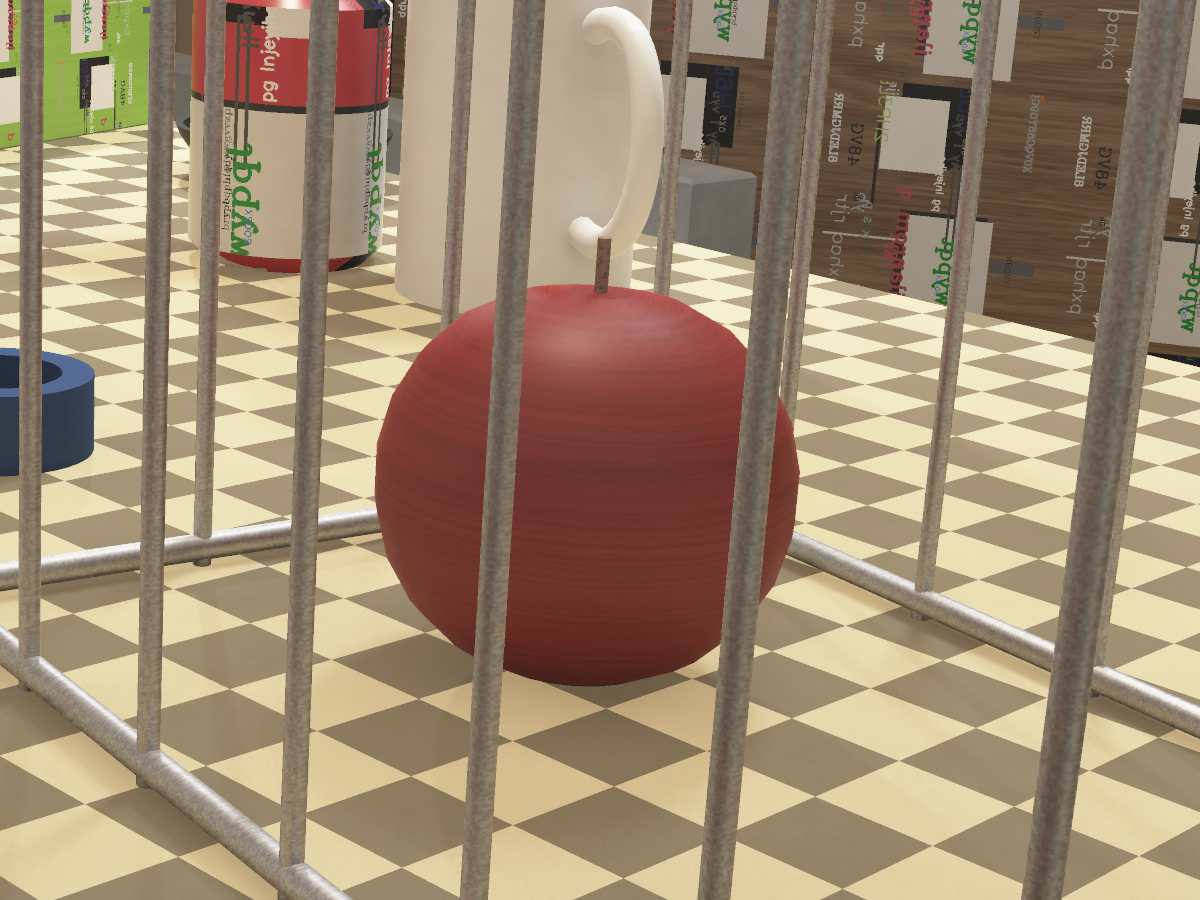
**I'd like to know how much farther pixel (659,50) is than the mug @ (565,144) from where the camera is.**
2.322 m

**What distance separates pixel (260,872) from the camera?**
0.352 m

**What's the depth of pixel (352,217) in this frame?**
0.777 m

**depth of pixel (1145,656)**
0.480 m

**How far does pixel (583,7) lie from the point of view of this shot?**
0.713 m

